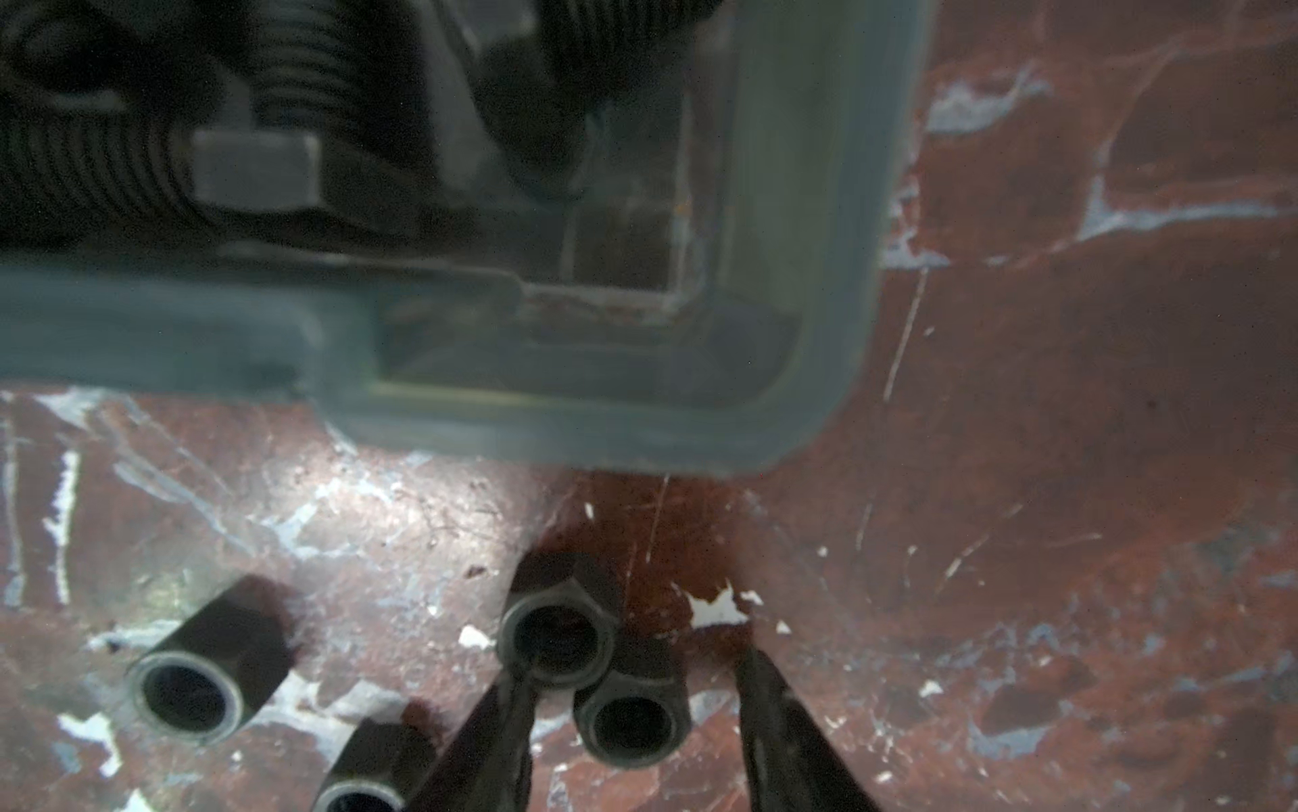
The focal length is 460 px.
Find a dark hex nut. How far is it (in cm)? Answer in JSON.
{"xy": [633, 712], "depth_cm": 9.1}
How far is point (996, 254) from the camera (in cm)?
7.6
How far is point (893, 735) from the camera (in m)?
0.103
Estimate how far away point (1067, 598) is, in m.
0.094
